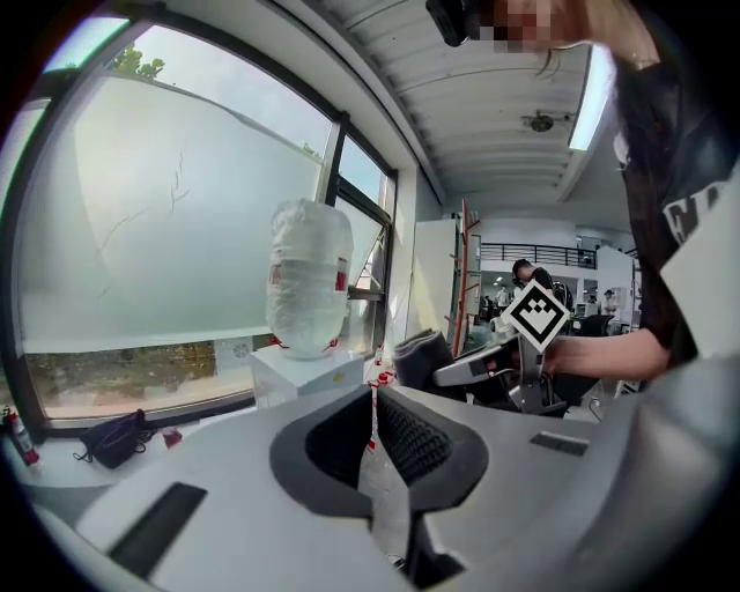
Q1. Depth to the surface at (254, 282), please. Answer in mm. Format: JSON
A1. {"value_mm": 873}

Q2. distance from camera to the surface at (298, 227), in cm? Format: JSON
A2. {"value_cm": 44.7}

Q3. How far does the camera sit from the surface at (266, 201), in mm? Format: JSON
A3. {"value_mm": 851}

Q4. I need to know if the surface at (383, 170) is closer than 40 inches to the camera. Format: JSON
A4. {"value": false}

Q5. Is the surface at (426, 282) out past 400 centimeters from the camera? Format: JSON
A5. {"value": false}

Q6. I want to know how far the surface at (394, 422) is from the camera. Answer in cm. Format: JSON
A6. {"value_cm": 8.4}

